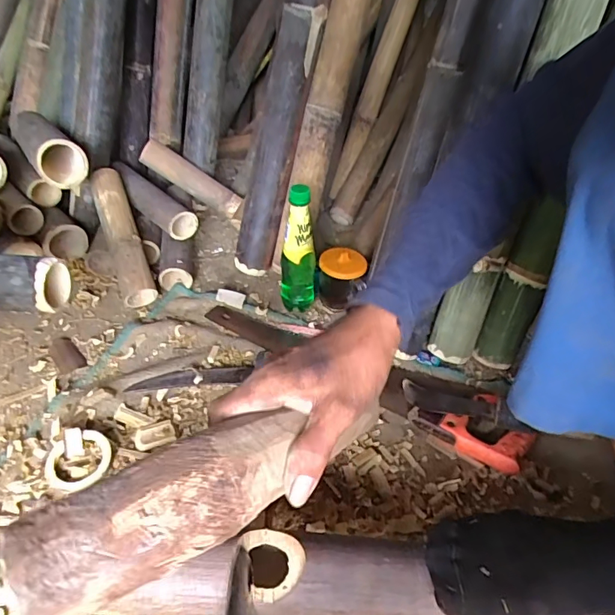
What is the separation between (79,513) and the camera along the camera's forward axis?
0.259 meters

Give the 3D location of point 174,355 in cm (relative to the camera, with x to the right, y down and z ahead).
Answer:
(-20.0, 7.3, 69.5)

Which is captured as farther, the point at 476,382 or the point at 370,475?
the point at 476,382

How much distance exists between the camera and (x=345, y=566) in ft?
1.285

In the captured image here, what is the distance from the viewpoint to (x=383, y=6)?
3.196 feet

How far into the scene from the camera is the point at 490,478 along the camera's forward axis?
1.896 feet

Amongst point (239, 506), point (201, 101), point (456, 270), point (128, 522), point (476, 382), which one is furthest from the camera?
point (201, 101)

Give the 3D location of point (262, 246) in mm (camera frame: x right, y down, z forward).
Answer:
(-78, -105, 801)

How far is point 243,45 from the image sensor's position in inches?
47.09

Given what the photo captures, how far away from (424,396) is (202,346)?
0.338 meters

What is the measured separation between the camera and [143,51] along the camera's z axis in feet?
3.073

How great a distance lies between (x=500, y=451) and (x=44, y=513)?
0.502 m

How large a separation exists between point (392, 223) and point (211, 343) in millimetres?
341

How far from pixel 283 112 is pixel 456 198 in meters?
0.469

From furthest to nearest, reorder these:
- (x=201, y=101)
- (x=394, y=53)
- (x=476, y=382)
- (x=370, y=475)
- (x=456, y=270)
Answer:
(x=394, y=53), (x=201, y=101), (x=476, y=382), (x=370, y=475), (x=456, y=270)

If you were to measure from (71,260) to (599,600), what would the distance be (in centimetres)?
87.4

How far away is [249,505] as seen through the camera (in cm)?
29.2

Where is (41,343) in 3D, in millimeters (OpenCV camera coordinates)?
(-400, 55, 697)

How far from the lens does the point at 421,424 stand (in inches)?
24.13

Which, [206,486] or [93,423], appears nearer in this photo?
[206,486]

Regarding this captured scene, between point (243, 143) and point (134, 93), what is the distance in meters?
0.300

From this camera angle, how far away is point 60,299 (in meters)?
0.529

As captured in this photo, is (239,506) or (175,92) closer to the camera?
(239,506)
